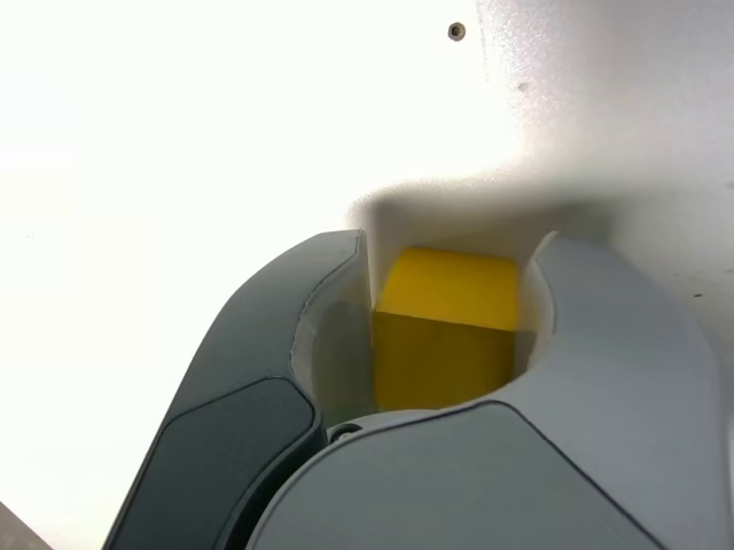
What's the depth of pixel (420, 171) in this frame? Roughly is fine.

14 cm

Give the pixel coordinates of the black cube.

I don't see any black cube in this image.

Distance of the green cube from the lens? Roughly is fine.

No green cube in view, so I can't say.

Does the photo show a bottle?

No

